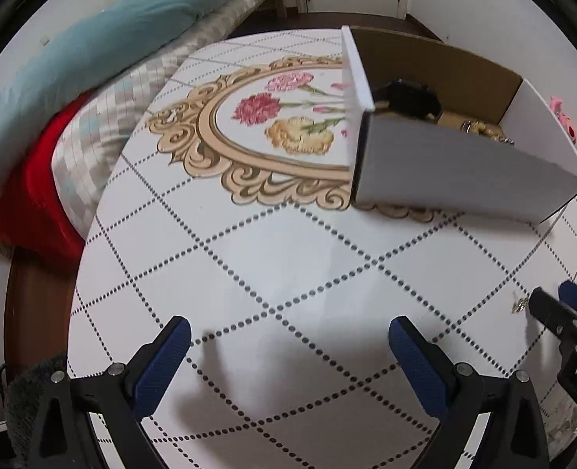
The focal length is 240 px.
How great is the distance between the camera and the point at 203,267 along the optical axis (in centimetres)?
14.6

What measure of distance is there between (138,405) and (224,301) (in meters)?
0.086

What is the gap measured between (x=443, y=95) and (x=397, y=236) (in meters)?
0.156

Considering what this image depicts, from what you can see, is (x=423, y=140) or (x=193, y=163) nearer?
(x=423, y=140)

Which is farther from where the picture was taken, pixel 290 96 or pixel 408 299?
pixel 290 96

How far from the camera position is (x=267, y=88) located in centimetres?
21.4

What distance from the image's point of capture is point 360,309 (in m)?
0.124

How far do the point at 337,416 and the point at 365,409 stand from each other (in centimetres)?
1.6

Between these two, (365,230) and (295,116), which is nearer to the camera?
(365,230)

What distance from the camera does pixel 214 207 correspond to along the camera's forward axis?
6.40 inches

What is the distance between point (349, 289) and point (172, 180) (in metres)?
0.158

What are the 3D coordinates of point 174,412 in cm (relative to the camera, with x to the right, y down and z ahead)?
(-7.3, 11.2, 10.9)

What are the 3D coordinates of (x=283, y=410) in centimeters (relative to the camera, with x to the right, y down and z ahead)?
(-0.3, 9.6, 10.7)

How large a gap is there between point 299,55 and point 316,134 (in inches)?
6.27

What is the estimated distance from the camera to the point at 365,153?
0.107 metres

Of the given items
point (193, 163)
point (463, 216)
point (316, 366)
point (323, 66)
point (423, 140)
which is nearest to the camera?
point (423, 140)

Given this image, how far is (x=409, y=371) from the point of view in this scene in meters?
0.080

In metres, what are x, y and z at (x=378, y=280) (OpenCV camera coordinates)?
(0.051, 0.026, 0.129)

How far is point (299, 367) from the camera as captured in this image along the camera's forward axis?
0.116 meters

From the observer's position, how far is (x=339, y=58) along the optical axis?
0.229m

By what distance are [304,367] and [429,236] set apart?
0.109 m

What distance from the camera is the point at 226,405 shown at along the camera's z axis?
0.110m

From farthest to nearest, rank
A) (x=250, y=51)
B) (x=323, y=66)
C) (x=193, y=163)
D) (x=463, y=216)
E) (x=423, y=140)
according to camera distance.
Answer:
1. (x=250, y=51)
2. (x=323, y=66)
3. (x=193, y=163)
4. (x=463, y=216)
5. (x=423, y=140)
